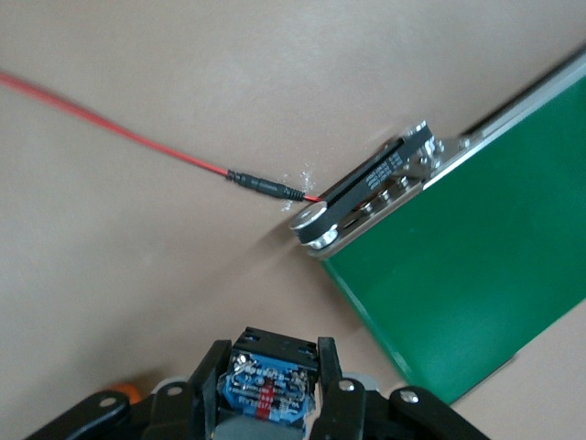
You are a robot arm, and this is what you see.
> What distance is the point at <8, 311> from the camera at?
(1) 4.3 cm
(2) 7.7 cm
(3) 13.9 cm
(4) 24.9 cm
(4)
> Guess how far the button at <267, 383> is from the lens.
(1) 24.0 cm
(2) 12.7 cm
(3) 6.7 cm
(2)
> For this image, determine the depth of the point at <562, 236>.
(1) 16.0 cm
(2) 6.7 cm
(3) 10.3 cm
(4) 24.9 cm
(4)
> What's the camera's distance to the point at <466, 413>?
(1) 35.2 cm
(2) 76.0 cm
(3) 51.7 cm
(1)
